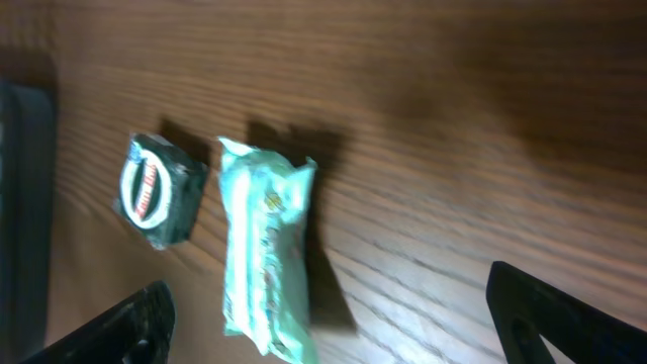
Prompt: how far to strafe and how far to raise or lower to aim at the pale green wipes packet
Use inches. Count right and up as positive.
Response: -1, +0

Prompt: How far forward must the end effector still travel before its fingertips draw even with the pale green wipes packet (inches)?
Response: 3

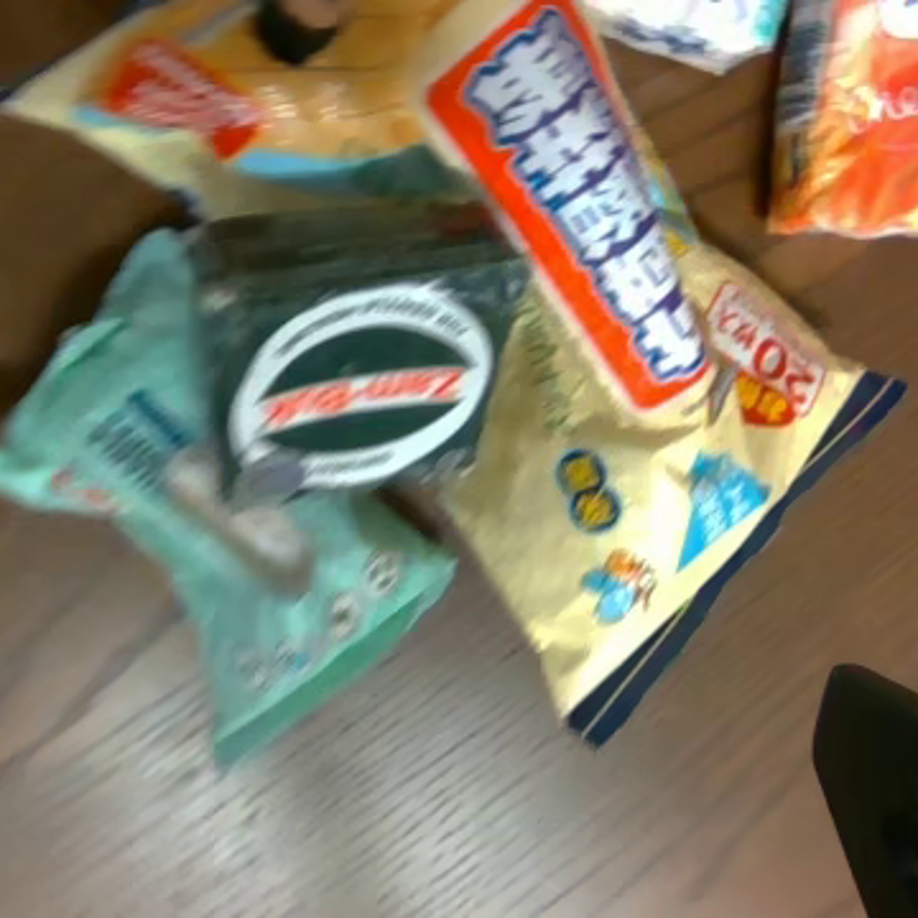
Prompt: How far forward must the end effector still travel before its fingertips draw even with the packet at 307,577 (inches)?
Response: 4

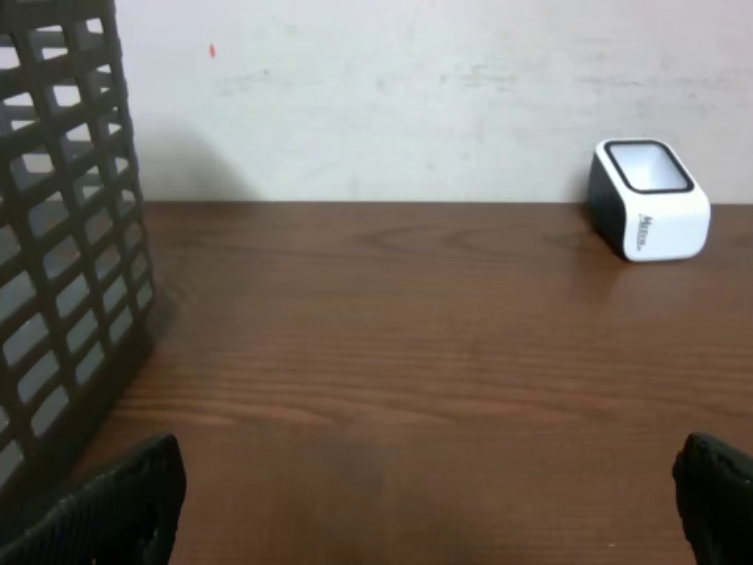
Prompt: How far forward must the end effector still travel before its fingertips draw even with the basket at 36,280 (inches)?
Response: 5

